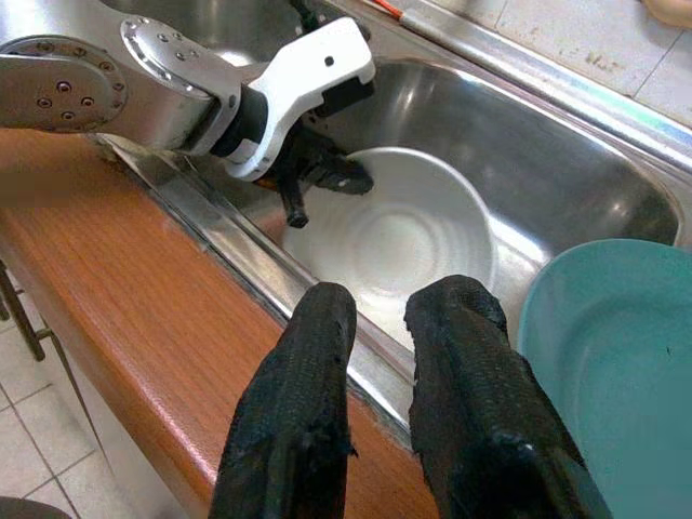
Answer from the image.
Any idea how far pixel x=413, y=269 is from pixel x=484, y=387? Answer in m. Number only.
0.269
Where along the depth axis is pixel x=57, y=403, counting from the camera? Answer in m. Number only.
0.894
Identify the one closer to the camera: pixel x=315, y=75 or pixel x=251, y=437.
pixel x=251, y=437
